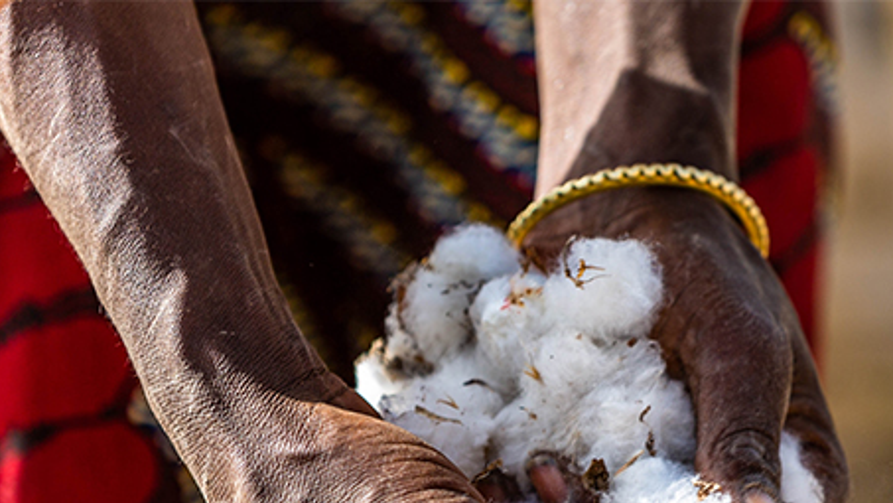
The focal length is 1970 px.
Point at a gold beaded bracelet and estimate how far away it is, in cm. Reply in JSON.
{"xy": [647, 178], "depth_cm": 62.0}
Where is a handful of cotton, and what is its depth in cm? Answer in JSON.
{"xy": [558, 383], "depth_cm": 59.8}
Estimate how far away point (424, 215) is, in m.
0.775
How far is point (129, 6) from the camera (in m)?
0.549
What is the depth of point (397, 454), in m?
0.521
